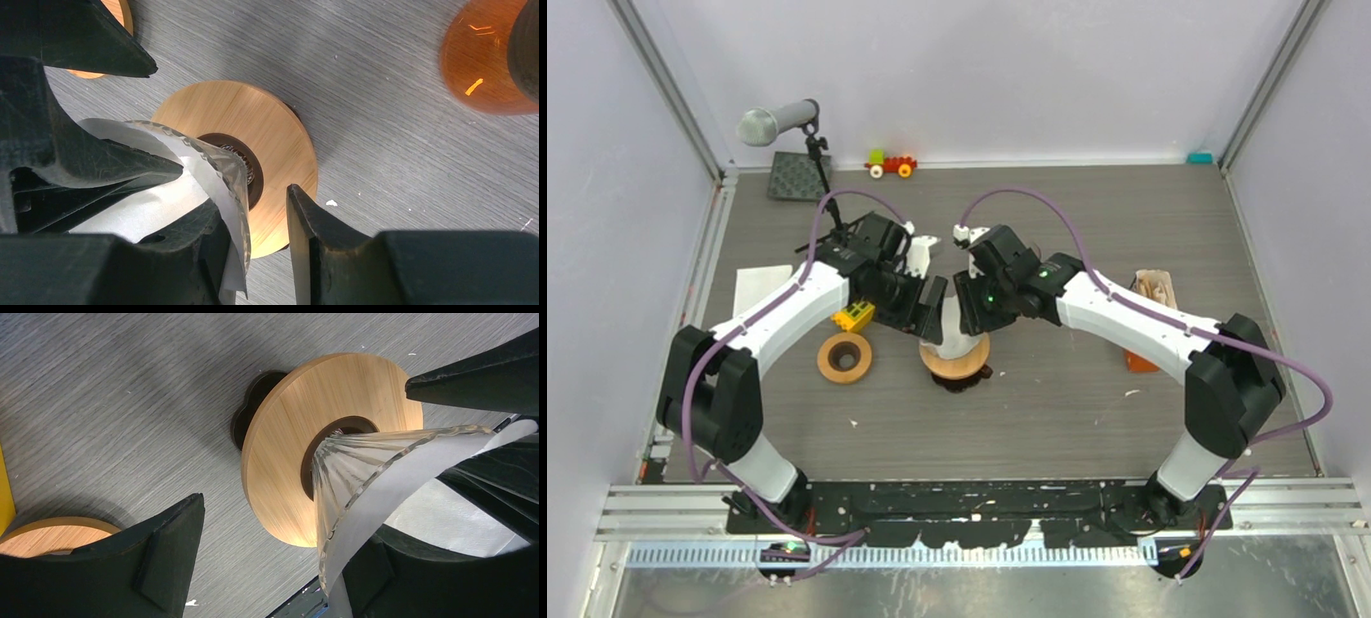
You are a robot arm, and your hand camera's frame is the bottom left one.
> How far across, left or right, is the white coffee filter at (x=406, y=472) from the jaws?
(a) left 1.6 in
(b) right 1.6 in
(b) right 1.6 in
